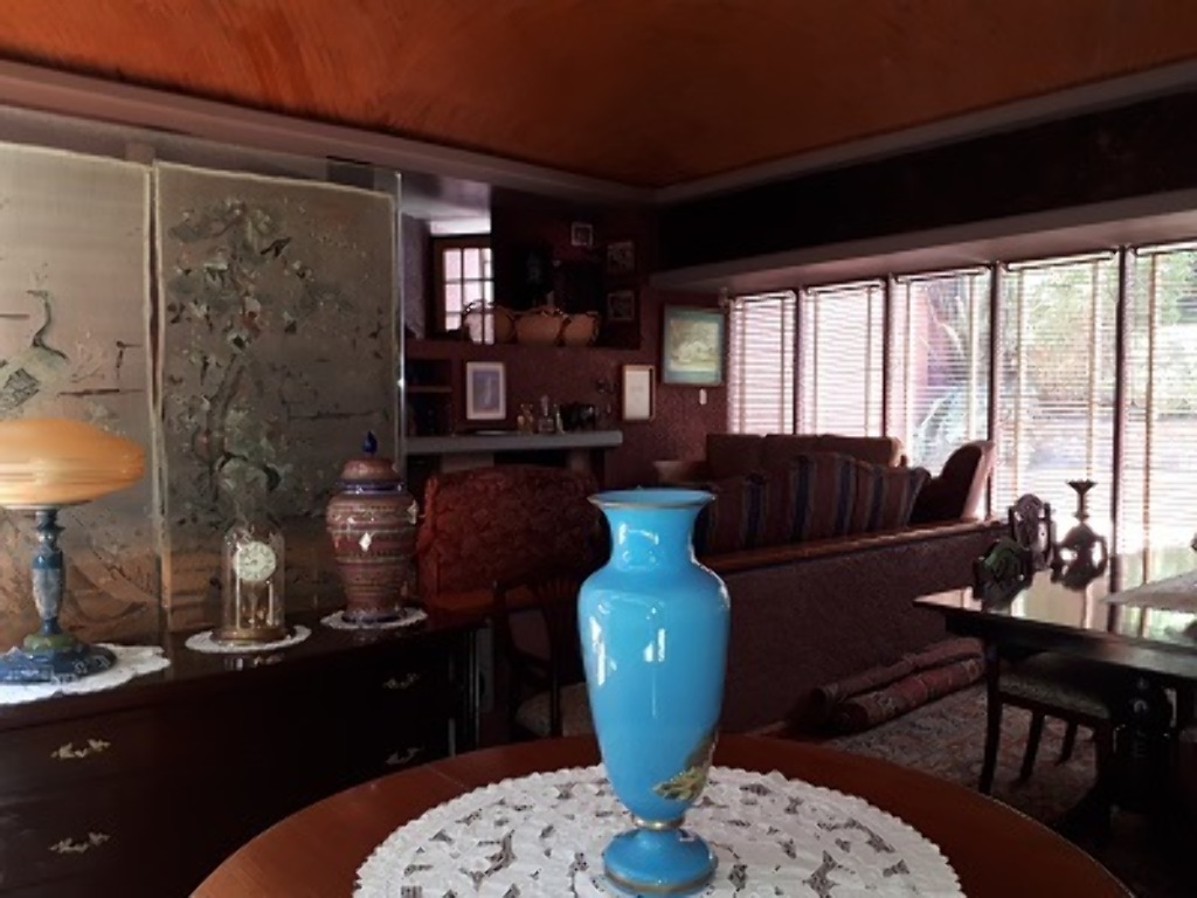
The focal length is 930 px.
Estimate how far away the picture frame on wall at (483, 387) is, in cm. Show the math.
Endpoints: (485, 362), (485, 421)
Physical size: about 38.4 cm
Size in the image = 421 - 362 = 59 px
Distance from the camera = focal length * physical size / size in the image = 930 * 38.4 / 59 = 605.3 cm
